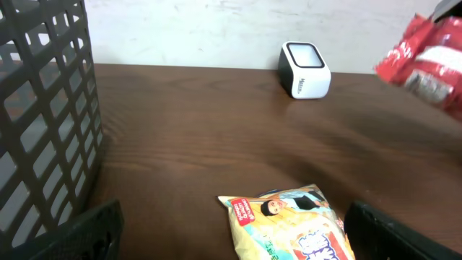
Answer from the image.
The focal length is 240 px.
What's the planar correction from the current tool axis to the yellow snack bag seen at (287, 226)?
=> Just 5.9 cm to the right and 12.9 cm down.
Relative to the gripper, how far over to the left or right is the white barcode scanner seen at (304, 71)?
=> Around 14.5 cm to the right.
Advance the TCP 24 cm along its approach direction: would it remain short of the yellow snack bag seen at (287, 226)? True or false?
=> False
